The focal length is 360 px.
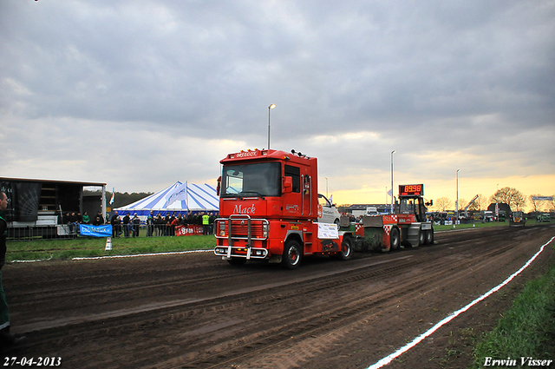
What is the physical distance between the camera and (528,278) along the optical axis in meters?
9.66

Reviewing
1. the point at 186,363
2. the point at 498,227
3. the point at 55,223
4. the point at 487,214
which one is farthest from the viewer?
the point at 487,214

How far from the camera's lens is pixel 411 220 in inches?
780

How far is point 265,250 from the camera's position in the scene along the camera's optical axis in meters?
10.0

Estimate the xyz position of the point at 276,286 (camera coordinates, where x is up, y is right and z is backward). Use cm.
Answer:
(-235, -3, -841)

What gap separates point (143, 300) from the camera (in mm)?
6723

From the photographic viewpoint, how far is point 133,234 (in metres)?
22.6

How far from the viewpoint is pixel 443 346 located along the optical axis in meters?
4.67

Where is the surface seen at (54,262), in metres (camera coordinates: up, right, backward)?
(-2.47, -7.06, -11.47)

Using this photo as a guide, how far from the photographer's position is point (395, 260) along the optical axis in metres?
13.5

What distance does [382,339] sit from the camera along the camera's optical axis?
495 centimetres

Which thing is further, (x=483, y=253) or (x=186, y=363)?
(x=483, y=253)

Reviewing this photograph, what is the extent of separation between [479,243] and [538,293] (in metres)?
15.6

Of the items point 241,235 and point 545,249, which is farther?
point 545,249

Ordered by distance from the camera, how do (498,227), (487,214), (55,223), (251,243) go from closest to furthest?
(251,243) → (55,223) → (498,227) → (487,214)

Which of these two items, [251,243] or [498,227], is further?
[498,227]

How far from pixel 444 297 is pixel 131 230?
2047 centimetres

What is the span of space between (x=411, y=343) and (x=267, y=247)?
18.9 feet

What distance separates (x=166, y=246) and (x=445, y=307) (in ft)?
43.7

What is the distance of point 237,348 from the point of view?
447 cm

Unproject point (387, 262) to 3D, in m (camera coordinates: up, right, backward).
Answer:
(-2.80, 3.93, -13.00)

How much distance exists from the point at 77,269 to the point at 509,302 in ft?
34.6

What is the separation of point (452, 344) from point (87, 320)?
5.20 metres
